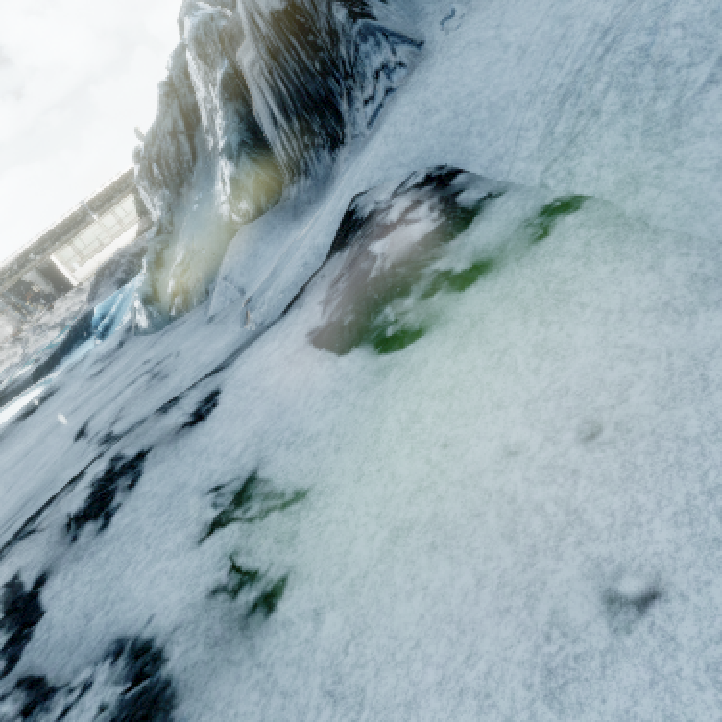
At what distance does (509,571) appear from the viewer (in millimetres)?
2146

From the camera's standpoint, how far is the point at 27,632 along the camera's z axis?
128 inches

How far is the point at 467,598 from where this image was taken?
2167 millimetres

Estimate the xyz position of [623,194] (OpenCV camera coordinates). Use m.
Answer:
(1.31, -0.87, 3.24)

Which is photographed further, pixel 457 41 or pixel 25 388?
pixel 25 388

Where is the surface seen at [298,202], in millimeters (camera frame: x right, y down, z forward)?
(-906, -2273, 8466)

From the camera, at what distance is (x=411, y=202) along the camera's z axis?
460 centimetres

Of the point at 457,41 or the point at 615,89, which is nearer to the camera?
the point at 615,89

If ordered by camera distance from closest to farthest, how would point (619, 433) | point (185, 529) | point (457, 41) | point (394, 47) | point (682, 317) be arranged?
point (619, 433) → point (682, 317) → point (185, 529) → point (457, 41) → point (394, 47)

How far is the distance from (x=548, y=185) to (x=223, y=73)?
23.2 ft

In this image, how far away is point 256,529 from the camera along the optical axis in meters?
3.00

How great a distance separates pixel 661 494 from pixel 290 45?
6.89 m

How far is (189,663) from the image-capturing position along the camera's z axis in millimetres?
2522

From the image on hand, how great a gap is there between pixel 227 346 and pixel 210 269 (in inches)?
154

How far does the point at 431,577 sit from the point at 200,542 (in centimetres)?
129

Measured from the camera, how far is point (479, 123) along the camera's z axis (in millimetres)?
4787

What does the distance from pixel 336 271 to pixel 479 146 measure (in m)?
1.44

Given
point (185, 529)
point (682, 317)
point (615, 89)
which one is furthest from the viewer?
point (615, 89)

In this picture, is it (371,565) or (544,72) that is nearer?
(371,565)

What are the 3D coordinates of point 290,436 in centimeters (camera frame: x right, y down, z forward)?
(-41, 40, 352)

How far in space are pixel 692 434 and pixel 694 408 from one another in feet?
0.35

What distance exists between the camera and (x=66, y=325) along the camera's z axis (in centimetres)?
3037

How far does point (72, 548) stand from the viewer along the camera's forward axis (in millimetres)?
3710
